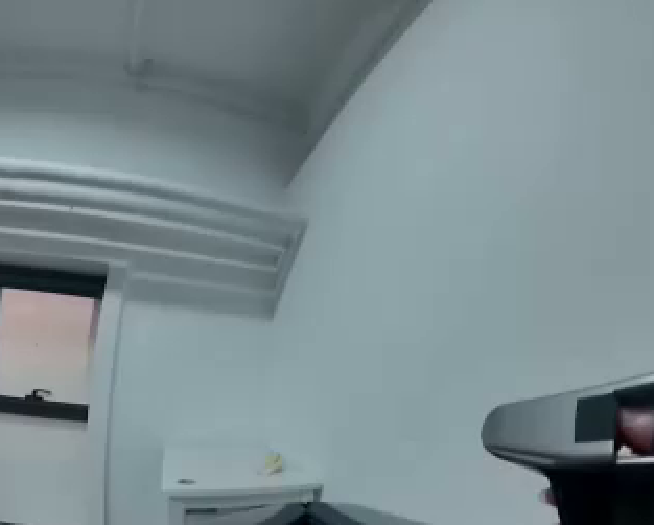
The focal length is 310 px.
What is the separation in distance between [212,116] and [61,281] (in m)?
1.57

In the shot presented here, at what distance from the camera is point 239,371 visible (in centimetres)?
180.9

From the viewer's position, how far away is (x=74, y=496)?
47.80 inches

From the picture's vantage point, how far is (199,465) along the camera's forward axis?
3.672 ft

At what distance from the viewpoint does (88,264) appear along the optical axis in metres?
1.69

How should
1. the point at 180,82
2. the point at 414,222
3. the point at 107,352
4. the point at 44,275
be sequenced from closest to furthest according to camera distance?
the point at 414,222, the point at 107,352, the point at 44,275, the point at 180,82

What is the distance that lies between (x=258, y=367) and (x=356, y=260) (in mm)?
1036

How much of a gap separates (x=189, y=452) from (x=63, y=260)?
1.38 metres

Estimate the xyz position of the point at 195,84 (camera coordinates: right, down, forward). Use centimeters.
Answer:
(-99.1, -143.8, 236.8)

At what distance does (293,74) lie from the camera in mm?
2469

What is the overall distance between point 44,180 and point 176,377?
4.141 ft

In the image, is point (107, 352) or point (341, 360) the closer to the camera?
point (341, 360)

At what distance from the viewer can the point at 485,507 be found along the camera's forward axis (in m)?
0.51

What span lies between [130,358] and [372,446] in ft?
4.75

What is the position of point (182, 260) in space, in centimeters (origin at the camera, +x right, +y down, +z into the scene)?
(-90.9, -4.3, 193.6)

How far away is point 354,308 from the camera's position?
1213 mm

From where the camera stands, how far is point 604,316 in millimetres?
464

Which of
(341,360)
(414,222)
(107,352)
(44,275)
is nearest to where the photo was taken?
(414,222)

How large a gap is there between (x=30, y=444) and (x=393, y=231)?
7.560 feet

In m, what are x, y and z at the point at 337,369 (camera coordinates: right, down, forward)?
(0.044, 0.418, 1.199)

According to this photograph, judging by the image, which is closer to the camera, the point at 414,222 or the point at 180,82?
the point at 414,222

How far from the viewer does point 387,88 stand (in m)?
1.44

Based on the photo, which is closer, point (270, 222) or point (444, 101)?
point (444, 101)
